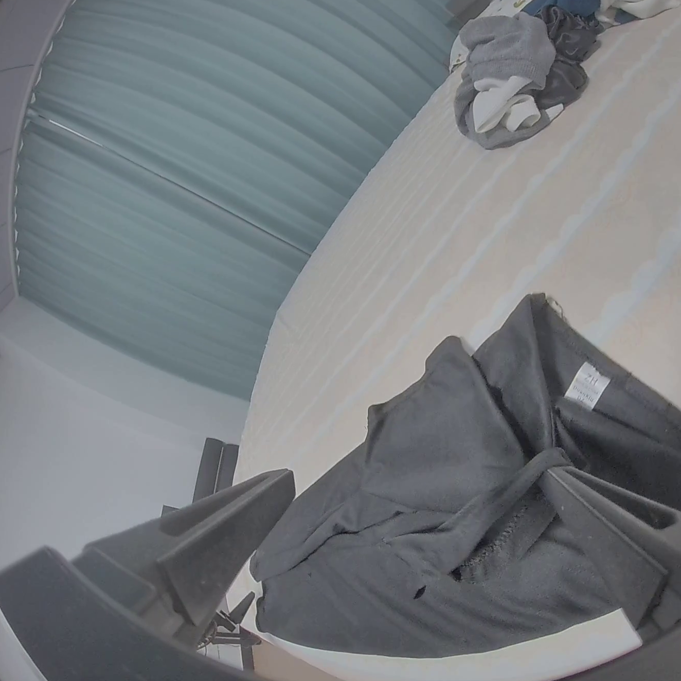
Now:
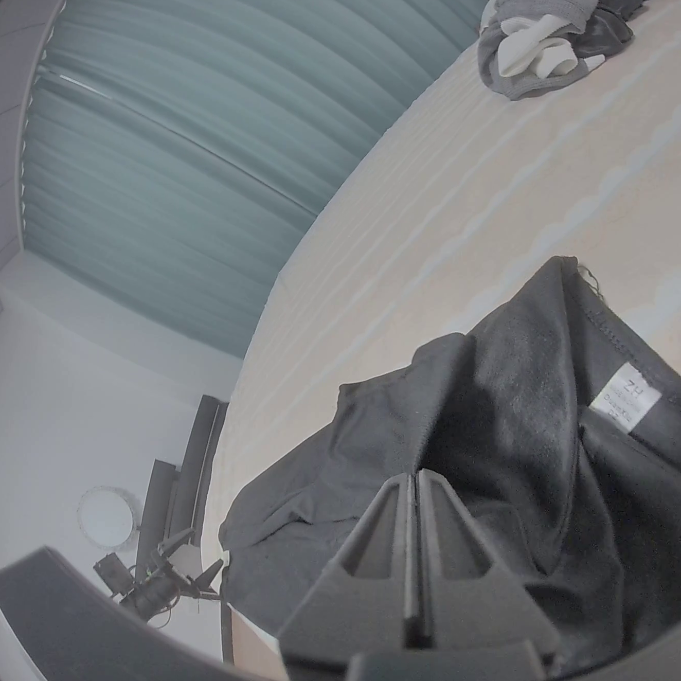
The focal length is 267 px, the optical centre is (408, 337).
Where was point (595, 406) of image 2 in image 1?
[568, 395]
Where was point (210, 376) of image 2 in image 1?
[212, 418]
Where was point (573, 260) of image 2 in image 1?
[542, 295]
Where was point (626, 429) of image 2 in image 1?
[590, 407]
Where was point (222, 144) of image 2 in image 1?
[214, 190]
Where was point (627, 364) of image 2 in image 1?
[586, 363]
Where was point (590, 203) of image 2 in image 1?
[554, 247]
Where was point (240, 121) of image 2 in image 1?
[230, 167]
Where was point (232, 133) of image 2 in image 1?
[223, 179]
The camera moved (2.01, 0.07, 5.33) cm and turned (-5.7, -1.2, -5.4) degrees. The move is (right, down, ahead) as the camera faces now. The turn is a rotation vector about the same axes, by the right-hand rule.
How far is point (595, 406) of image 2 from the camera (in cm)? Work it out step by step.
Match in image 1: (568, 395)
Lens distortion: too large to triangulate
Depth by eye ≈ 9.5 cm
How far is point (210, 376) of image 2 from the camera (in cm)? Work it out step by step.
Match in image 1: (212, 418)
Lens distortion: too large to triangulate
Depth by eye ≈ 199.1 cm
